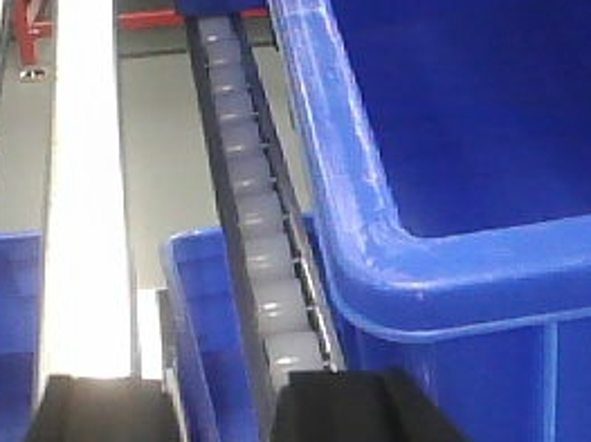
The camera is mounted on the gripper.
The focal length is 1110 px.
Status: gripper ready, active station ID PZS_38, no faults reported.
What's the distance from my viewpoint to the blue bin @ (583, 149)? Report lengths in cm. Approximately 56.9 cm.
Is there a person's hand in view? No
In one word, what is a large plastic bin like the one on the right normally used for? Storage
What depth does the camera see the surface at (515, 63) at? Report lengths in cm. Approximately 64.8 cm.
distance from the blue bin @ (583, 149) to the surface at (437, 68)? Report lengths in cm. Approximately 11.6 cm.
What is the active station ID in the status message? PZS_38
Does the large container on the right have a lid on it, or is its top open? Its top is open
